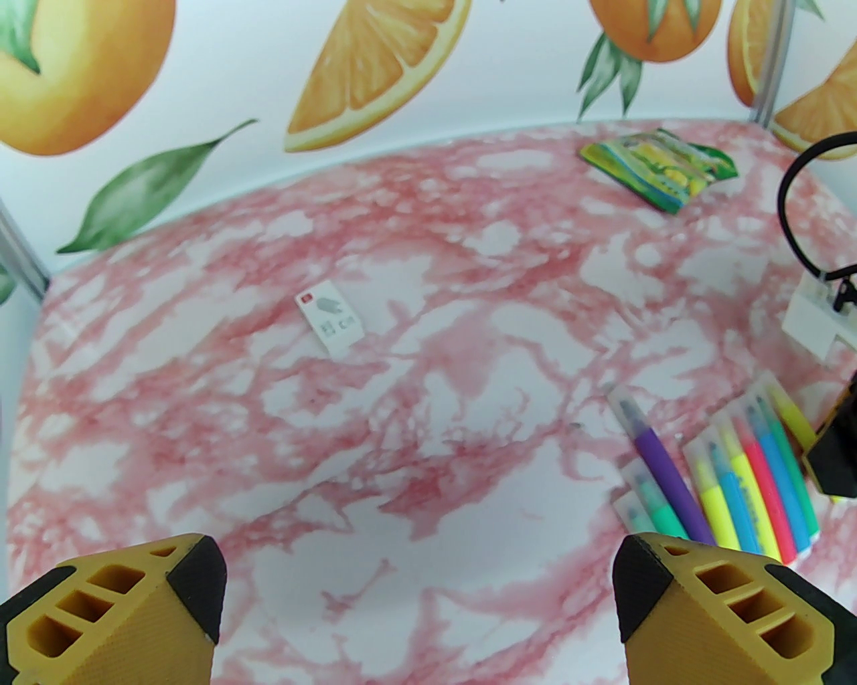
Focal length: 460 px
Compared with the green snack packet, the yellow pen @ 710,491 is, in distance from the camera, closer.
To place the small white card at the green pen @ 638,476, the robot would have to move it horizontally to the right in the image.
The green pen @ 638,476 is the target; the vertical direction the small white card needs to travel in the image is down.
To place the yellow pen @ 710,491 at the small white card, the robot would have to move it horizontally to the left in the image.
